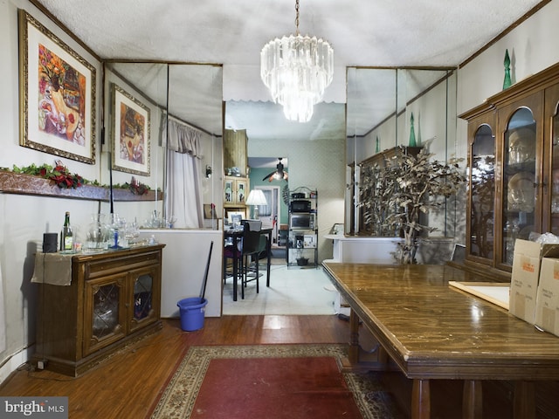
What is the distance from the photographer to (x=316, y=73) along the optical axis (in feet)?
6.66

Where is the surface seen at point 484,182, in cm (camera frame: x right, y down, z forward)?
(150, -19, 206)

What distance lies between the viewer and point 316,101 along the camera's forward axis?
2.22 m

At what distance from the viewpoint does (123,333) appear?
2332mm

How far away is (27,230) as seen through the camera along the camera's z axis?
2.05 meters

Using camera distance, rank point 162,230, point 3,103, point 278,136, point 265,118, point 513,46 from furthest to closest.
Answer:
1. point 278,136
2. point 265,118
3. point 162,230
4. point 513,46
5. point 3,103

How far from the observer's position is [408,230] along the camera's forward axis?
111 inches

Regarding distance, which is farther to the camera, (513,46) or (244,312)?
(244,312)

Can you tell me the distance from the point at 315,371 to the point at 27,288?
221cm

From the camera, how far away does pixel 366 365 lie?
6.75 ft

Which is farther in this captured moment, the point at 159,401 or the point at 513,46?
the point at 513,46

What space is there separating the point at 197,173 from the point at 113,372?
2037 millimetres

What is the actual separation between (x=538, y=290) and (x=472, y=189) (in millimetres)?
1379

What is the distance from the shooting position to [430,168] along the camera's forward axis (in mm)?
2535

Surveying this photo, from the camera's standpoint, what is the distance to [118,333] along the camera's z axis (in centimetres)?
229

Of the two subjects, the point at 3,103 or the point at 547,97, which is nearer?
the point at 547,97

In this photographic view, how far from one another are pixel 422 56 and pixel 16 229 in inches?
148

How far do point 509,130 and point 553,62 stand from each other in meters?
0.61

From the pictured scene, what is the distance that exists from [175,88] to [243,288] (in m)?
2.60

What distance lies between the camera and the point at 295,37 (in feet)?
6.40

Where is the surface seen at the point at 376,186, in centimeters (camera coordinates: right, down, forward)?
(108, -26, 318)

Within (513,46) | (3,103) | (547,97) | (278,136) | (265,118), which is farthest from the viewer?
(278,136)

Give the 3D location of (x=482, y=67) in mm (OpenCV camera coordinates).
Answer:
(1884, -1317, 2623)
